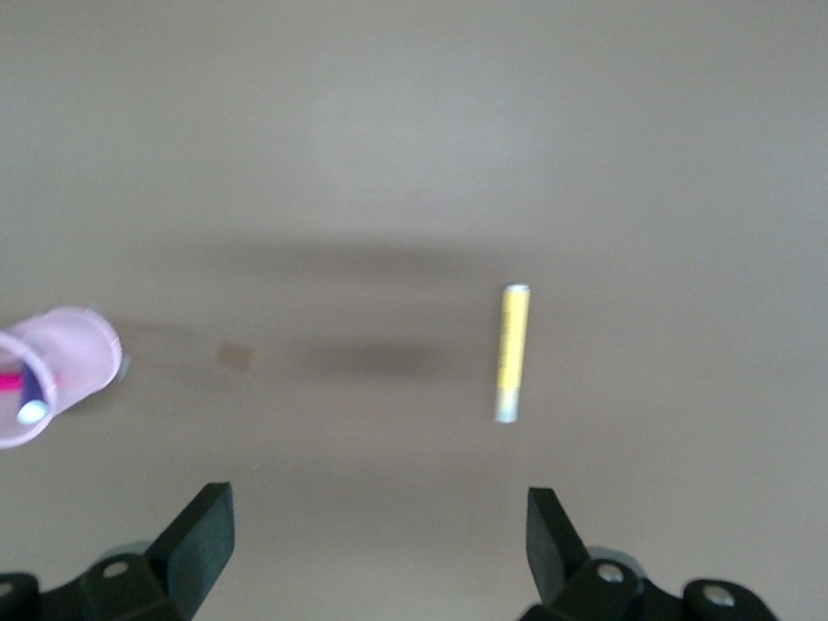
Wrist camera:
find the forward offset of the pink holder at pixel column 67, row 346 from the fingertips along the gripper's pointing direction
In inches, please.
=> 9.4 inches
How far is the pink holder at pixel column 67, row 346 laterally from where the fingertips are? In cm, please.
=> Left: 26.7 centimeters
